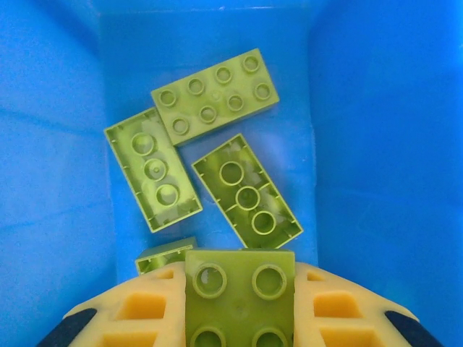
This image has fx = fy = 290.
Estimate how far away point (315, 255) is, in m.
0.176
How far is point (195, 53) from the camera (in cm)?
17.0
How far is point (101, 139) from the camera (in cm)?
16.7
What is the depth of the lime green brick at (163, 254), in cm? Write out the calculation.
Physical span ≈ 3.4 cm
Opposite edges: (135, 264), (196, 244)
Span in the image = √((196 − 135)² + (264 − 244)²) = 64 px
Distance = focal length × physical span / span in the image = 290 × 3.4 / 64 = 15.4 cm
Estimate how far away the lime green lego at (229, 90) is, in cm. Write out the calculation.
Physical span ≈ 6.2 cm
Opposite edges: (162, 119), (268, 75)
Span in the image = √((268 − 162)² + (119 − 75)²) = 115 px
Distance = focal length × physical span / span in the image = 290 × 6.2 / 115 = 15.6 cm
